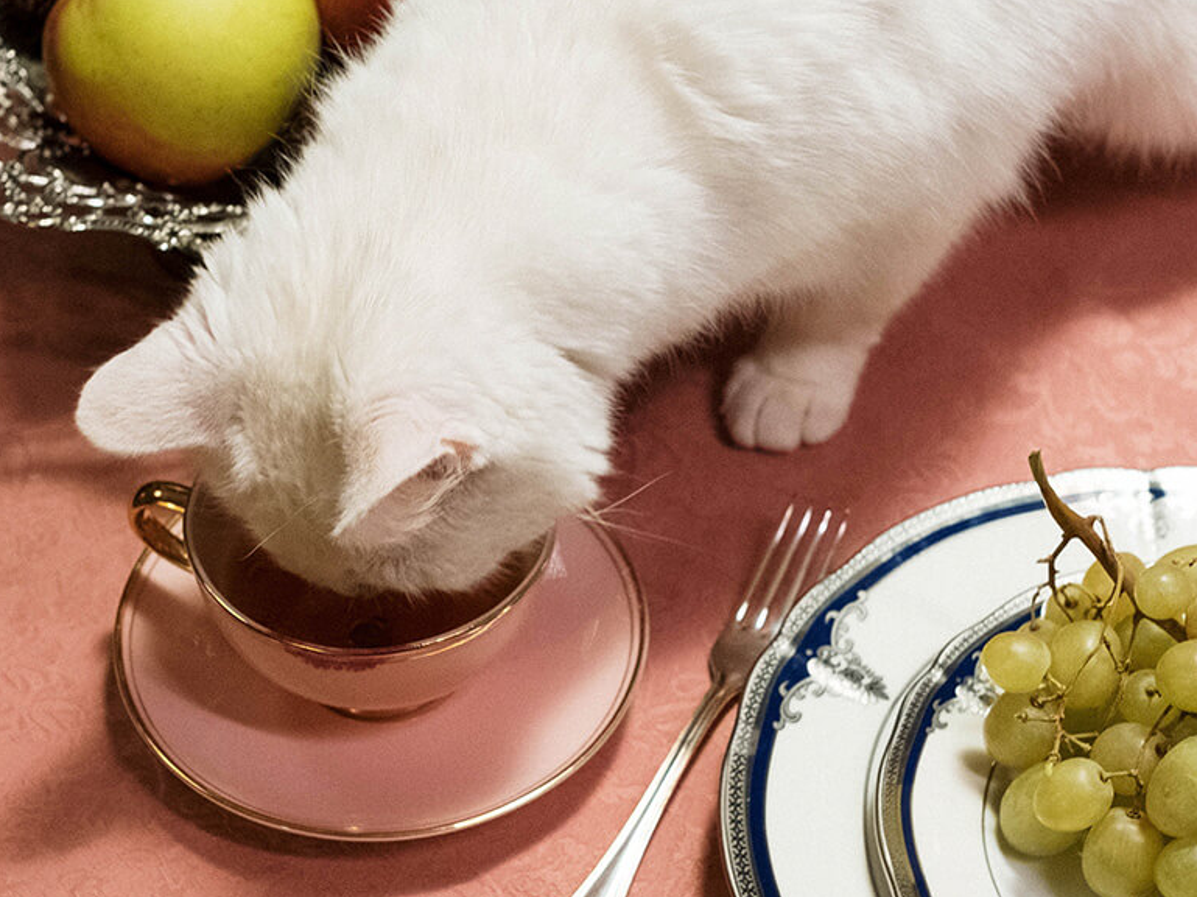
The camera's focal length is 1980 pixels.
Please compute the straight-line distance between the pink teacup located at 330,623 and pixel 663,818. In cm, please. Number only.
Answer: 11.4
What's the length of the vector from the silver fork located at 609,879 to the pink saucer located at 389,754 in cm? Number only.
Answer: 7.4
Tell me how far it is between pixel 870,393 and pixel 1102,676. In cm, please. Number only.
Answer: 22.7
